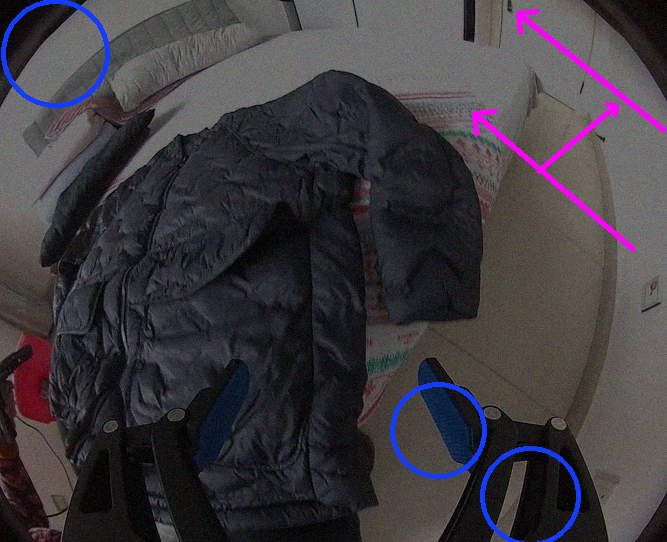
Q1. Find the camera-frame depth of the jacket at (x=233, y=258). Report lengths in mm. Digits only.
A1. 235

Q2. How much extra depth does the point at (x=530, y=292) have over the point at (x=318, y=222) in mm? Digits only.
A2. 394

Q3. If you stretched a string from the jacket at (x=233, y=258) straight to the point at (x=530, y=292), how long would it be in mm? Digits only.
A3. 829

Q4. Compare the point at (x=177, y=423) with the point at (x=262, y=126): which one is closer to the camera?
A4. point at (x=177, y=423)

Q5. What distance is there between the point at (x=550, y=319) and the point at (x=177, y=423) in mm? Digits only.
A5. 910

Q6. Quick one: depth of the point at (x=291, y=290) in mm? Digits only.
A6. 226

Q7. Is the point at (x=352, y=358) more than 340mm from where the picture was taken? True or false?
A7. false

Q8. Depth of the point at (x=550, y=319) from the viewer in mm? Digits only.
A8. 599

